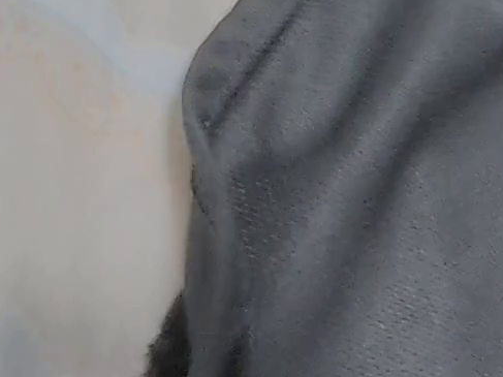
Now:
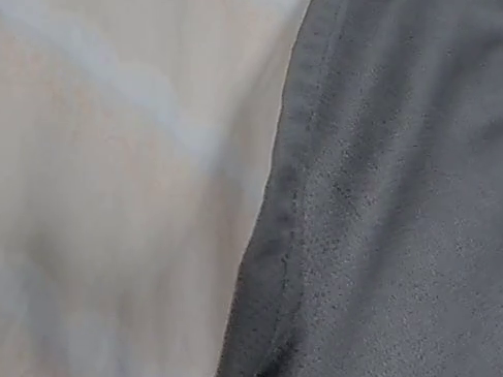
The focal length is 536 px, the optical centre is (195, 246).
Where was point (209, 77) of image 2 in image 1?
out of view
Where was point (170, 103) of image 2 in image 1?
[107, 21]
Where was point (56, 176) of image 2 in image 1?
out of view
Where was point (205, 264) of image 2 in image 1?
[150, 224]
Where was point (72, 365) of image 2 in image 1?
out of view
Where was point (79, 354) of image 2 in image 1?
out of view
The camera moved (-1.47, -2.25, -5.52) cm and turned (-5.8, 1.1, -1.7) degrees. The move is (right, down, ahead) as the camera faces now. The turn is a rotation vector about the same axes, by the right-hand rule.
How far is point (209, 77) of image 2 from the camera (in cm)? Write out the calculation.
Match in image 1: out of view, so can't triangulate
Estimated depth ~ 18.6 cm
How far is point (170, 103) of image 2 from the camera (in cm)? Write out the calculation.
Match in image 1: (107, 21)
Lens distortion: too large to triangulate
Estimated depth ~ 17.8 cm
